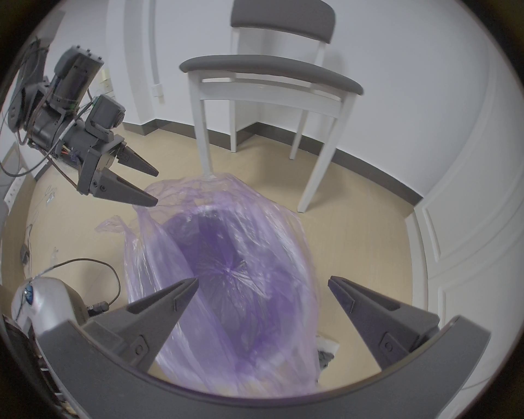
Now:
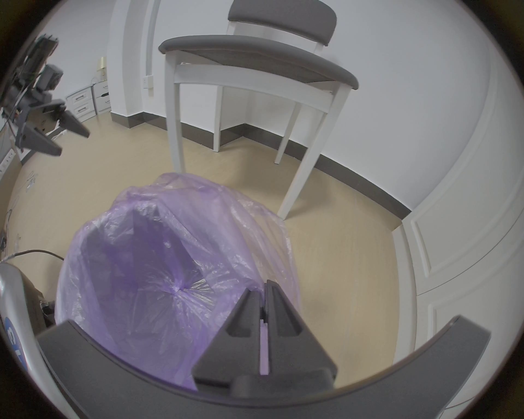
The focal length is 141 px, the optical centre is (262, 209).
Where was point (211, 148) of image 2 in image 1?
[229, 149]
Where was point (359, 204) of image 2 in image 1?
[372, 194]
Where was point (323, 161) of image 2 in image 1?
[337, 154]
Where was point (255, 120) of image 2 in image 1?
[267, 118]
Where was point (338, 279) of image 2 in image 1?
[355, 264]
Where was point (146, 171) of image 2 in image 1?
[171, 176]
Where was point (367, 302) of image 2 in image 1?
[382, 285]
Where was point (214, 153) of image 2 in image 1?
[232, 154]
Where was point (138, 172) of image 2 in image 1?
[164, 178]
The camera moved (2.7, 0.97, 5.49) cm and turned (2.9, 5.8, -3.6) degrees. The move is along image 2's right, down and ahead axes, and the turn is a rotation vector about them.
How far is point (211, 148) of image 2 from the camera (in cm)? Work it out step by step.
Same point in image 1: (229, 149)
Lens distortion: too large to triangulate
Estimated depth: about 69.3 cm
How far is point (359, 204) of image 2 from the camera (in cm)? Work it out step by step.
Same point in image 1: (372, 194)
Lens distortion: too large to triangulate
Estimated depth: about 67.7 cm
